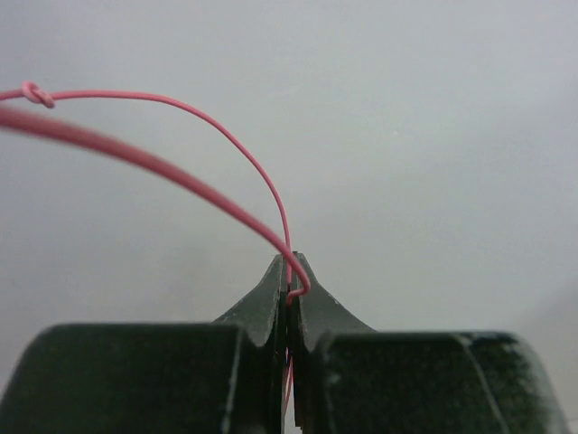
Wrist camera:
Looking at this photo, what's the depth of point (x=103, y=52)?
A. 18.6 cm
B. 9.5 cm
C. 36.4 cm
A
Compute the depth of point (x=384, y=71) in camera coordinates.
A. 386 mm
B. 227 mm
B
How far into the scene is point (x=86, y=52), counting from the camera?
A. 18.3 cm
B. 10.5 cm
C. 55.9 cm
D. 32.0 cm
A
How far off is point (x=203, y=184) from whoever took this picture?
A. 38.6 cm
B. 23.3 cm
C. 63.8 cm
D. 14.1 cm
B
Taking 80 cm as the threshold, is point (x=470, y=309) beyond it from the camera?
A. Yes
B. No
B
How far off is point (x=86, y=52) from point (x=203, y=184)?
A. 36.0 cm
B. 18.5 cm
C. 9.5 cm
C
